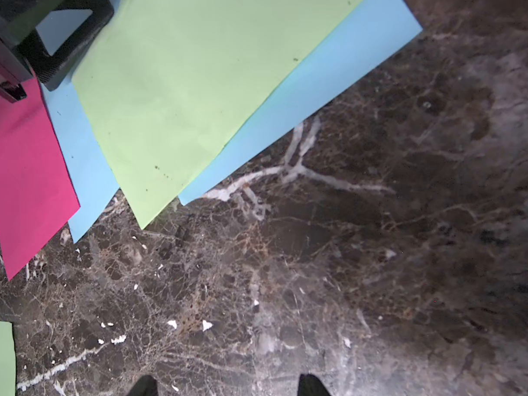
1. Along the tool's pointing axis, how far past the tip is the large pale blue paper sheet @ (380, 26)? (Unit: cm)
9.5 centimetres.
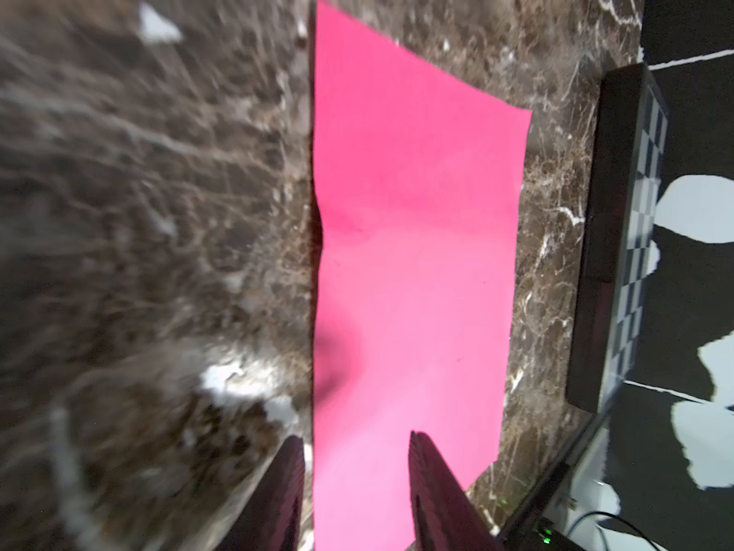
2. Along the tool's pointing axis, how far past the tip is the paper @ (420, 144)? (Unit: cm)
7.3 centimetres.
